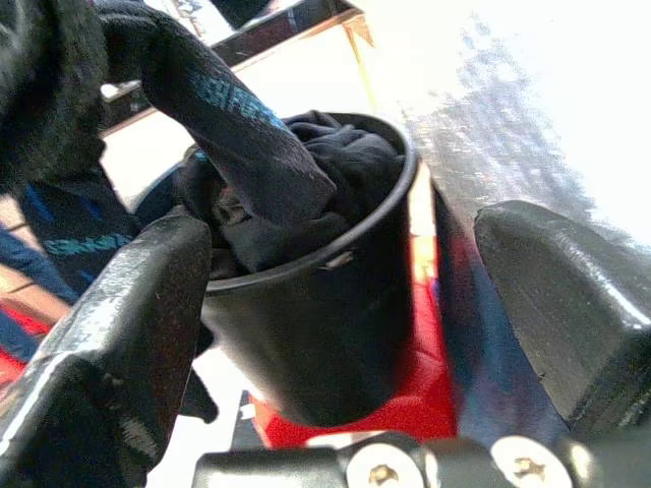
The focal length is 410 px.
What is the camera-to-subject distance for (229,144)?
0.149m

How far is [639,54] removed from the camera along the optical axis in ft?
0.269

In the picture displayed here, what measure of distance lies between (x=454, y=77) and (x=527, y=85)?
34mm

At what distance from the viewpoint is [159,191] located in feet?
1.468

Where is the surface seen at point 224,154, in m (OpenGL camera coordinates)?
(-0.037, 0.032, -0.152)

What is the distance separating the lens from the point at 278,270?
26.9cm

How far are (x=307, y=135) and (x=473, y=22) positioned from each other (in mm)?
275

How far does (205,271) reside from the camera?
0.308ft

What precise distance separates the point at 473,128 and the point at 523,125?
0.027 metres

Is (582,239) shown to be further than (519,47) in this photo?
No

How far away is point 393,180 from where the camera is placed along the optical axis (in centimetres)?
32.2

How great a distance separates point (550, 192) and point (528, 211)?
0.135 feet

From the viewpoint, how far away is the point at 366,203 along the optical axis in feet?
1.012

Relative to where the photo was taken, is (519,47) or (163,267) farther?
(519,47)

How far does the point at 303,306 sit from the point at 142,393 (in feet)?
0.768

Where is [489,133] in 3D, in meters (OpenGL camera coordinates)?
(0.054, 0.035, -0.135)

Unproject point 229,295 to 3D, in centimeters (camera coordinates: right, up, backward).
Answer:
(-6.4, -3.7, -27.3)

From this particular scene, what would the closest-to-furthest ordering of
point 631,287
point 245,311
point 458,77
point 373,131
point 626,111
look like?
point 631,287, point 626,111, point 458,77, point 245,311, point 373,131

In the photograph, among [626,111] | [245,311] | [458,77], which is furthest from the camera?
[245,311]

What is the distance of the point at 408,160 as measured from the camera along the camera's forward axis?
0.324m

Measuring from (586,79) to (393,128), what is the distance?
0.288 metres

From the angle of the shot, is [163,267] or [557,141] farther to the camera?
[557,141]

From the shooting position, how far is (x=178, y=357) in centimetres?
7.4
